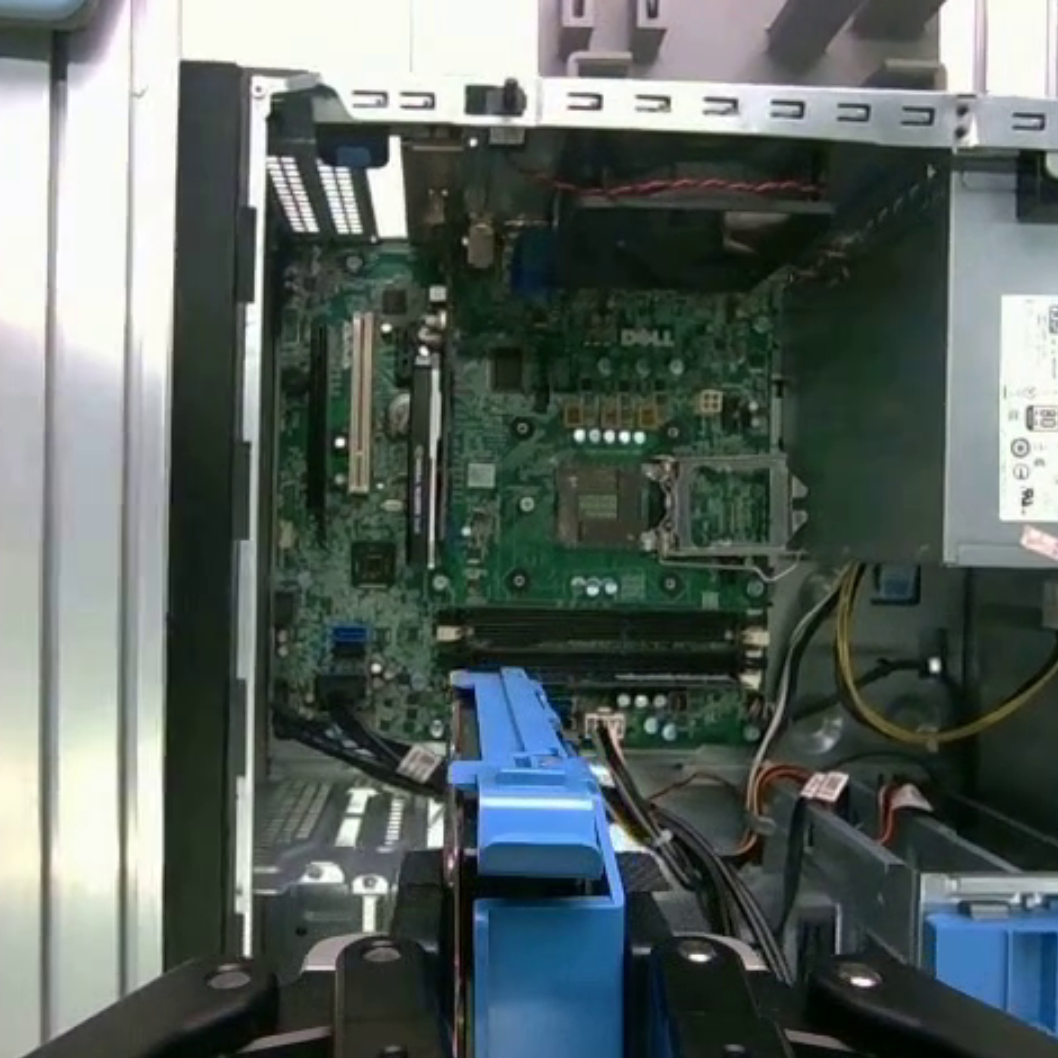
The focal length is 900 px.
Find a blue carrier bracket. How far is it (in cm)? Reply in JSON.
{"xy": [548, 962], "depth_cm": 12.5}
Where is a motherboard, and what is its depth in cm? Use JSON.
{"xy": [539, 482], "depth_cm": 44.1}
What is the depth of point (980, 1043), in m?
0.096
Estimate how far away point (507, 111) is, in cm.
28.4
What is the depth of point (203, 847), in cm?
28.0
